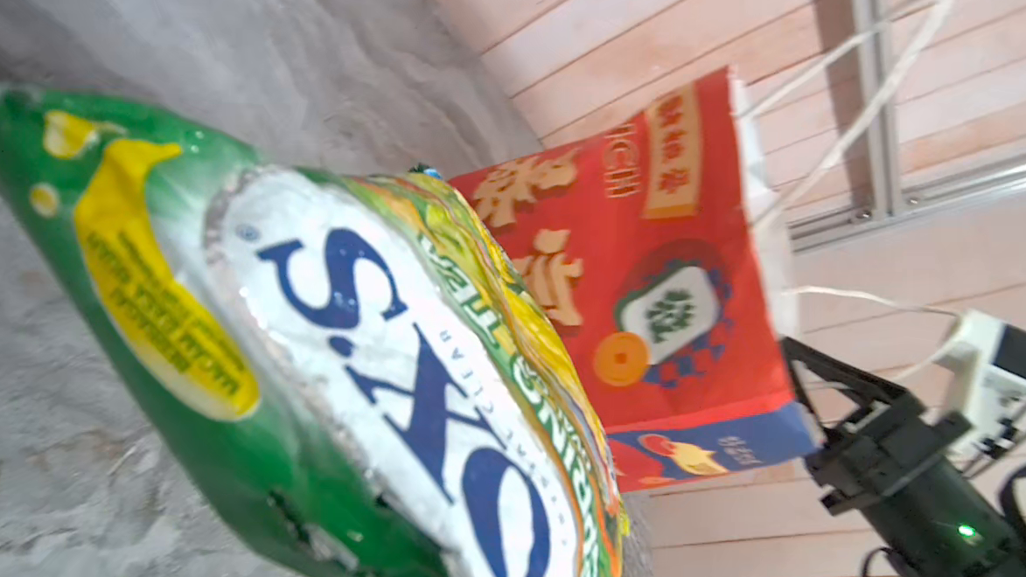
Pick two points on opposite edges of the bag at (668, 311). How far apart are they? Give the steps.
Physical span ≈ 18.3 cm
Edges: (597, 135), (733, 470)
Span in the image = √((733 − 597)² + (470 − 135)²) = 362 px
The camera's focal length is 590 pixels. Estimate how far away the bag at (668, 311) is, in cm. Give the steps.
Distance from the camera = focal length × physical span / span in the image = 590 × 18.3 / 362 = 29.8 cm
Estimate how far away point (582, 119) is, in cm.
72.9
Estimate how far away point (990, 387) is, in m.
0.355
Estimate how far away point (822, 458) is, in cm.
35.3
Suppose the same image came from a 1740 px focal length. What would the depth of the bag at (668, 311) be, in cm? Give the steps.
Distance from the camera = focal length × physical span / span in the image = 1740 × 18.3 / 362 = 88.0 cm
